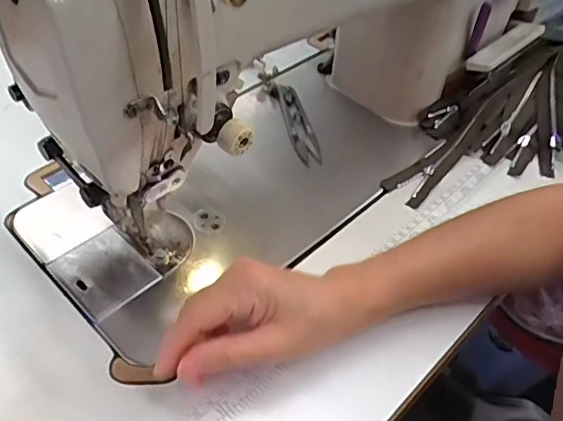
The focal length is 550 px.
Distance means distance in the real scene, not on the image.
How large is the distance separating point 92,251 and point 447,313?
0.261 metres

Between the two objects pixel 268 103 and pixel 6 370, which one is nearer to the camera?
pixel 6 370

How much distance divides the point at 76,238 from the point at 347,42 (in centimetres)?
28.8

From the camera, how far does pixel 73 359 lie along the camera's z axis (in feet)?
1.137

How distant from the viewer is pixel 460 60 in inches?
21.79

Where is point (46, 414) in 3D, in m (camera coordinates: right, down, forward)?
(-0.138, 0.120, 0.321)

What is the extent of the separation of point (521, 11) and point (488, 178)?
0.687 ft

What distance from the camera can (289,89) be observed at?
0.538m

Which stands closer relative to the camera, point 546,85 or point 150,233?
point 150,233

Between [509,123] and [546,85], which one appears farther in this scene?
[546,85]

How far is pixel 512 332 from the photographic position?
94.4 cm

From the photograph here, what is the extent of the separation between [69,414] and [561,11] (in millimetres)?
664

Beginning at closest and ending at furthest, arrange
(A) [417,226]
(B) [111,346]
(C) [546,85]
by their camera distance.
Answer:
1. (B) [111,346]
2. (A) [417,226]
3. (C) [546,85]

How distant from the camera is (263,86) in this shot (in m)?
0.553

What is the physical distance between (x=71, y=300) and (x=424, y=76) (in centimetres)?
37.9

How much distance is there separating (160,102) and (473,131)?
33.6 centimetres

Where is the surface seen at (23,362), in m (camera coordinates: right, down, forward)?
(-0.160, 0.094, 0.341)

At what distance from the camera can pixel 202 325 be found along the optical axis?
310 millimetres

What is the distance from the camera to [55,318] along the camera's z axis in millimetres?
363

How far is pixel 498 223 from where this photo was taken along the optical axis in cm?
38.7

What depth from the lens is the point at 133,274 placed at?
0.393 m

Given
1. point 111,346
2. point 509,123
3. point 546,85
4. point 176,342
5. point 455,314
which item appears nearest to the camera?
point 176,342

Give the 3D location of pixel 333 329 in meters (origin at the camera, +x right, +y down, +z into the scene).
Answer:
(0.032, 0.073, 0.338)
